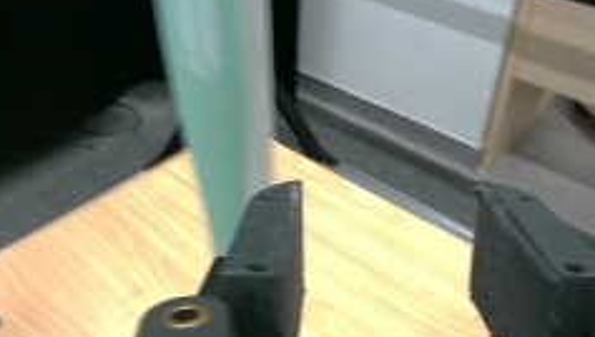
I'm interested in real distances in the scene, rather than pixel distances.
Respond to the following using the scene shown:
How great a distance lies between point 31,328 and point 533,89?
5.169 ft

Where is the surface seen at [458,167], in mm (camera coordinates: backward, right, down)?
(-1700, 512, -4)

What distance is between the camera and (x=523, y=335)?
0.08 m

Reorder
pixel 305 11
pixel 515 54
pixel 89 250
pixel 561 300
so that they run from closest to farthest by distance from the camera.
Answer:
1. pixel 561 300
2. pixel 89 250
3. pixel 515 54
4. pixel 305 11

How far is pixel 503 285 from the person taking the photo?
0.279 feet

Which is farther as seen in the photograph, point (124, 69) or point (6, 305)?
point (124, 69)

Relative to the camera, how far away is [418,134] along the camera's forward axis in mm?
1736

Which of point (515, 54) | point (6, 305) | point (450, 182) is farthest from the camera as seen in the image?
point (450, 182)

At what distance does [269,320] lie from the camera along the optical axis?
0.240 ft

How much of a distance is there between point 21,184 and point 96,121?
32.9cm

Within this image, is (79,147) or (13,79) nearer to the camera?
(13,79)

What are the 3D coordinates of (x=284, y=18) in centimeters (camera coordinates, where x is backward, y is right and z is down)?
(-167.0, -3.3, -44.8)

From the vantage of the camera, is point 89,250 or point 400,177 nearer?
point 89,250

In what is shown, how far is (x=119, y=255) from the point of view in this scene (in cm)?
58.4

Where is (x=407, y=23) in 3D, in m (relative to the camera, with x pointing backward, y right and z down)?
(-1.577, 0.323, -0.417)

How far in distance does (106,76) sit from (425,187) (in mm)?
1006

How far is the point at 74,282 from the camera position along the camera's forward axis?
55.5cm

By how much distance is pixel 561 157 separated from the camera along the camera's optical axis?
5.605ft

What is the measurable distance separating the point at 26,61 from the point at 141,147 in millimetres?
411

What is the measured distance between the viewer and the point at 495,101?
4.961 feet

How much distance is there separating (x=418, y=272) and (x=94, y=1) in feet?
4.28

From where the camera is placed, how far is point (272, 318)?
7.3cm

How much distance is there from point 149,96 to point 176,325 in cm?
196.3
